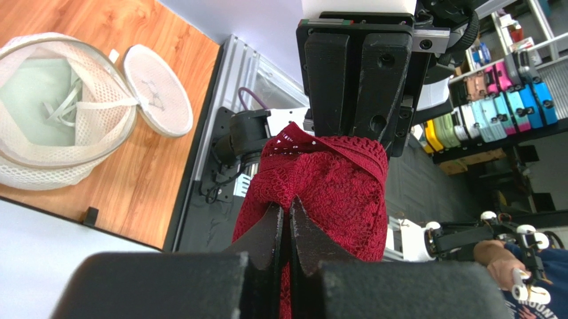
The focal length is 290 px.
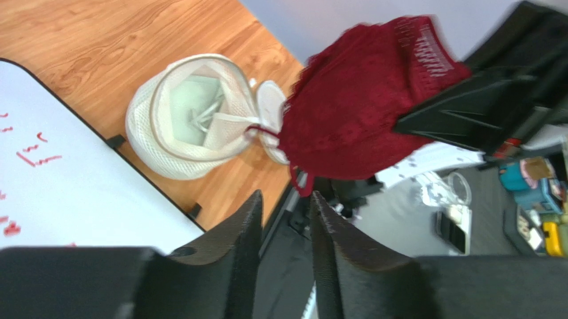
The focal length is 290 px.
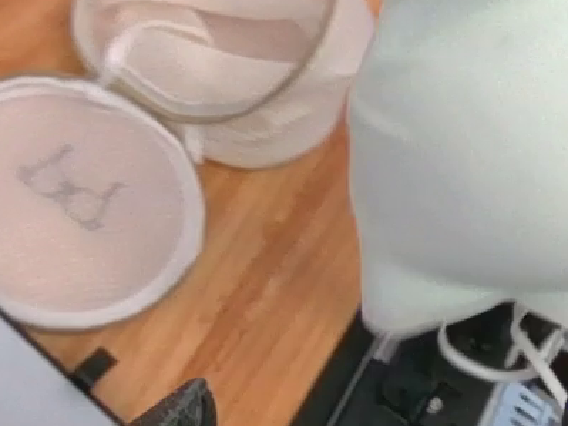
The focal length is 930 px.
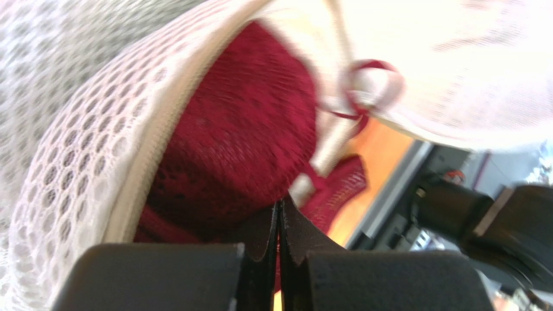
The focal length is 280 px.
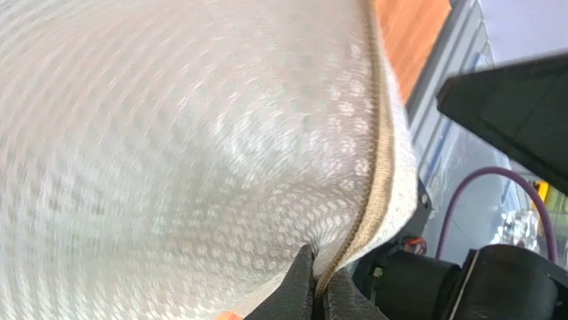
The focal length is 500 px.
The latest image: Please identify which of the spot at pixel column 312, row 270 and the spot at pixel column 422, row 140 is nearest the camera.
Closer: the spot at pixel column 312, row 270
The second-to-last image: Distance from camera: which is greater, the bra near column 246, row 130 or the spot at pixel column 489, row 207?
The spot at pixel column 489, row 207 lies farther out.
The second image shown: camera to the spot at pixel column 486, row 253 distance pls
Approximately 253.2 cm.
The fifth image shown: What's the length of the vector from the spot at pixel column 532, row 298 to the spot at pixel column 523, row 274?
Straight line: 1.8 cm.
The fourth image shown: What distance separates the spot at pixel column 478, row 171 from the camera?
40.3 cm.
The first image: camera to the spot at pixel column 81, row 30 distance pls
I'd say 46.0 cm.
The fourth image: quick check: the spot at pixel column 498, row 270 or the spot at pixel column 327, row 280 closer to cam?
the spot at pixel column 327, row 280
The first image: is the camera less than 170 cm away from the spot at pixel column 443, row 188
No
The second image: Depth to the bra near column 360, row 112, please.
Around 21.3 cm.
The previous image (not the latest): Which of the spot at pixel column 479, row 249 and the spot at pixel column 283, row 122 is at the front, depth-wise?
I'd say the spot at pixel column 283, row 122.
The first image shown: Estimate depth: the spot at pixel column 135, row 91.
The depth is 41.0 cm.
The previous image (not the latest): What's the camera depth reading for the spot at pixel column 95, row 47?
About 12.7 cm from the camera.
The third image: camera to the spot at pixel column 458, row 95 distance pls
The camera is 24.5 cm from the spot at pixel column 458, row 95.
